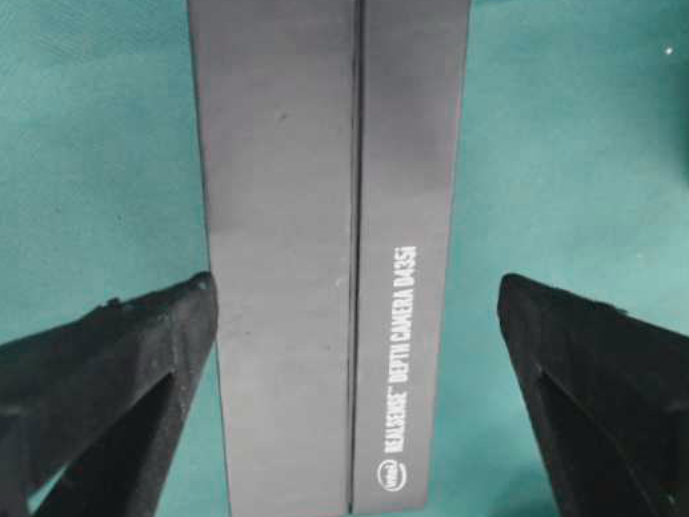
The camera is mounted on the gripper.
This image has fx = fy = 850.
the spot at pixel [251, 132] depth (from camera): 6.3 inches
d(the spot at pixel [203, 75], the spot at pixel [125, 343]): 2.2 inches
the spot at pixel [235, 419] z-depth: 7.6 inches
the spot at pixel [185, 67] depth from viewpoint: 9.9 inches
